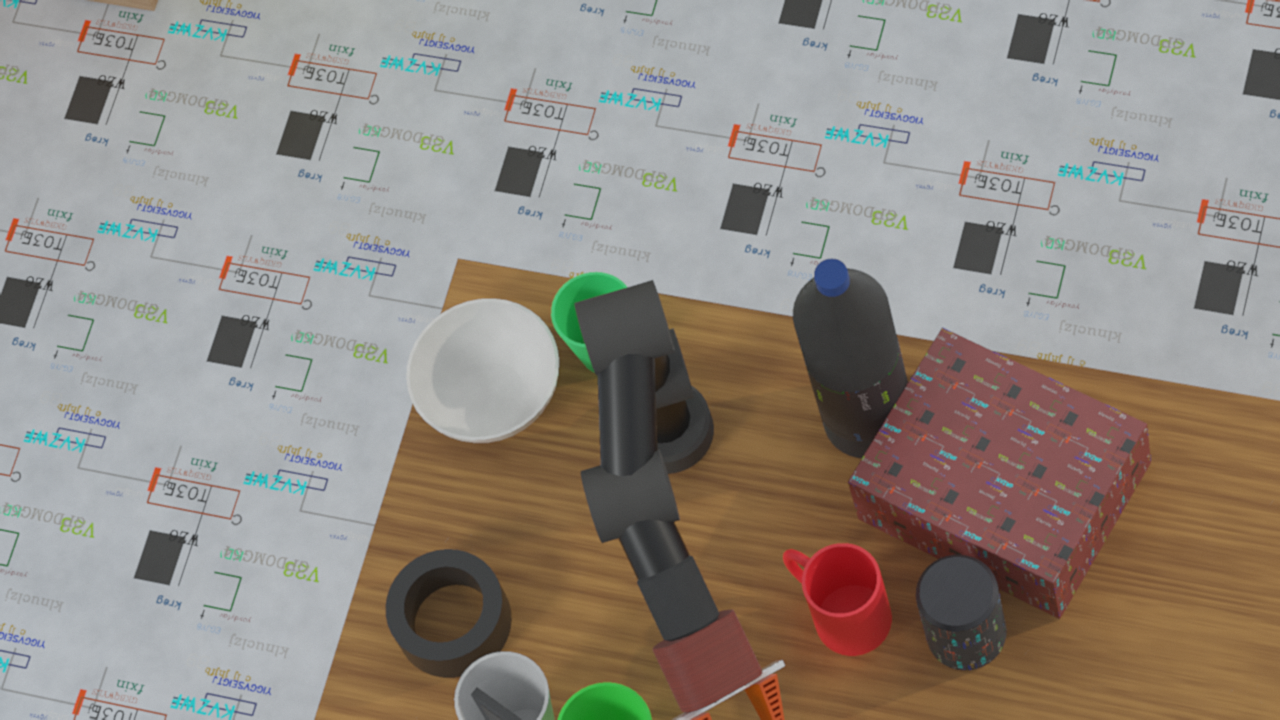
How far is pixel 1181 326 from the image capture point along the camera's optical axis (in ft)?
14.071

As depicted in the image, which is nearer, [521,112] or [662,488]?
[662,488]

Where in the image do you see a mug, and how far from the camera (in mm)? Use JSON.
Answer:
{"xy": [844, 597], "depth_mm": 3489}

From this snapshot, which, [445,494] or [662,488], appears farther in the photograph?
[445,494]

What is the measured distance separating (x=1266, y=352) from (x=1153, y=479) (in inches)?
31.86

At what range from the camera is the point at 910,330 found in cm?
434.2

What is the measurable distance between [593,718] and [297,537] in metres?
1.012

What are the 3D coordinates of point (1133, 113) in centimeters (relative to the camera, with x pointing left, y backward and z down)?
(-58.2, -441.4, -29.1)

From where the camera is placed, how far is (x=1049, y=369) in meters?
3.557

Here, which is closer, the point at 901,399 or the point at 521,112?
the point at 901,399

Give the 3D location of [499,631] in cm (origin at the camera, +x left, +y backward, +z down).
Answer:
(13.1, -350.2, 25.4)

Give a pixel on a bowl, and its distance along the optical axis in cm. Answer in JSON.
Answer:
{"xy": [483, 370], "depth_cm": 365.0}

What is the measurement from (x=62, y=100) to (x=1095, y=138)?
128.3cm

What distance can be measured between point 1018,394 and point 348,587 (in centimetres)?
113.2

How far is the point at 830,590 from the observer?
137.26 inches

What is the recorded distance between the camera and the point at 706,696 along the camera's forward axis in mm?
3300

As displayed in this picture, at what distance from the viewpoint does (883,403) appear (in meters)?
3.450

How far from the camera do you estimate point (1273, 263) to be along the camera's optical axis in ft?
14.118

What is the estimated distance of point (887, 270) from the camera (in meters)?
4.380
